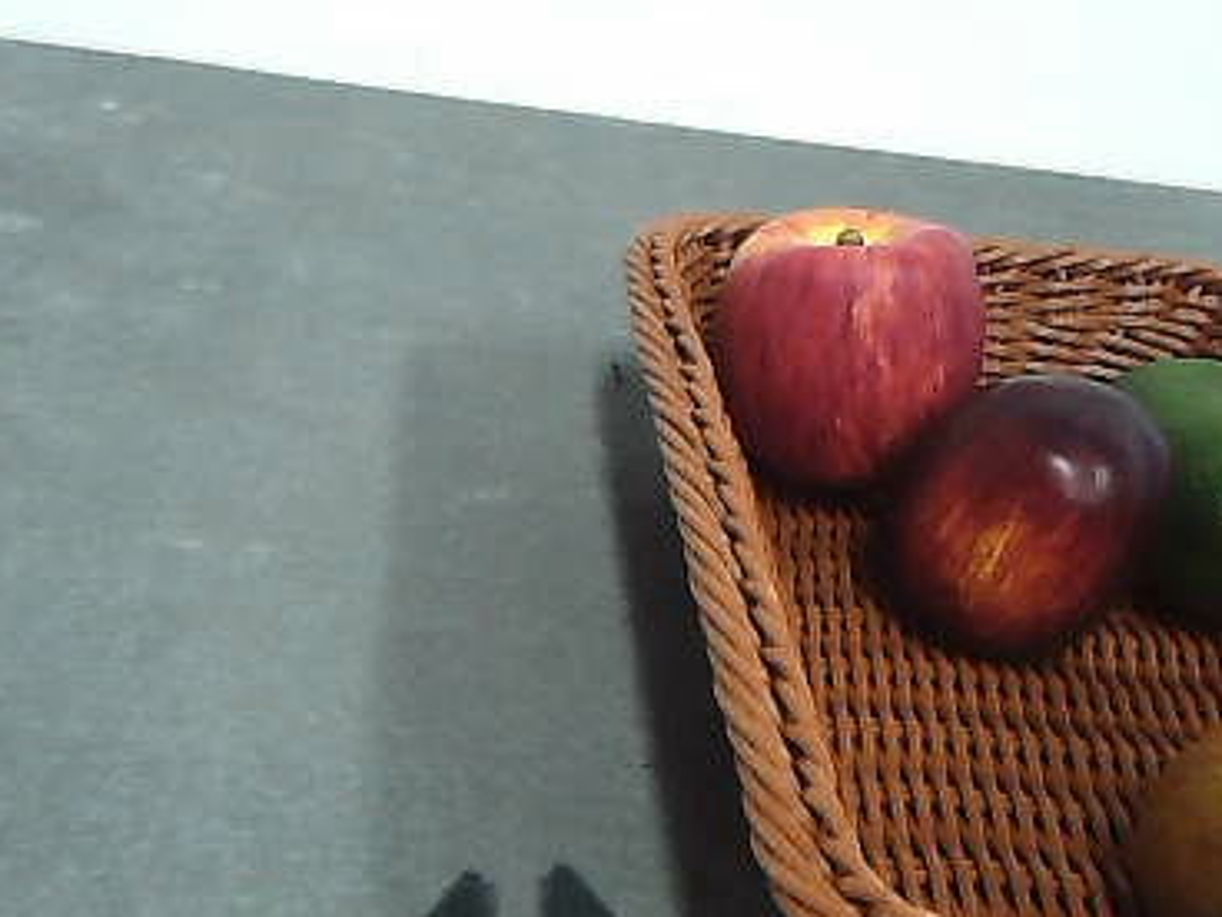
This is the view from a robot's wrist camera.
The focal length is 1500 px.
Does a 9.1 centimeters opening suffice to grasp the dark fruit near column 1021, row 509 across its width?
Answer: yes
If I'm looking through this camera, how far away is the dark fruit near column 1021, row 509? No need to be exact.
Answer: Relative to the camera, the dark fruit near column 1021, row 509 sits at a depth of 33 centimeters.
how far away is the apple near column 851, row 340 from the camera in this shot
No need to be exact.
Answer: The z-distance from the camera to the apple near column 851, row 340 is 37 centimeters.
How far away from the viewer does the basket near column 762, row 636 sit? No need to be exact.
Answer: The camera is separated from the basket near column 762, row 636 by 26 centimeters.
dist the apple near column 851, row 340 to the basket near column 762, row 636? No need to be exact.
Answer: The segment joining the apple near column 851, row 340 and the basket near column 762, row 636 has a length of 13 centimeters.
